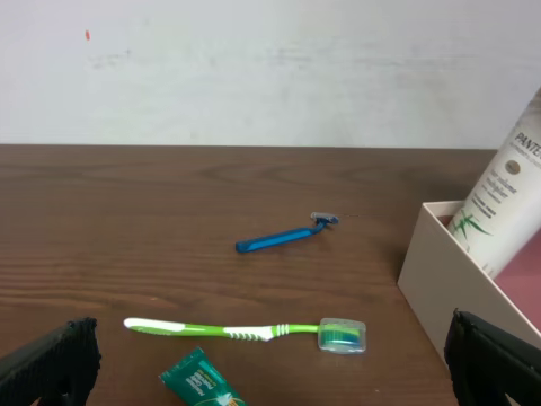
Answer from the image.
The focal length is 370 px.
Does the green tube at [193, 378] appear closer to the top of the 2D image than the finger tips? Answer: no
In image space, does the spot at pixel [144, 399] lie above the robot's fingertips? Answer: no
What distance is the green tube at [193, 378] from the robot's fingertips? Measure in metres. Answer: 0.184
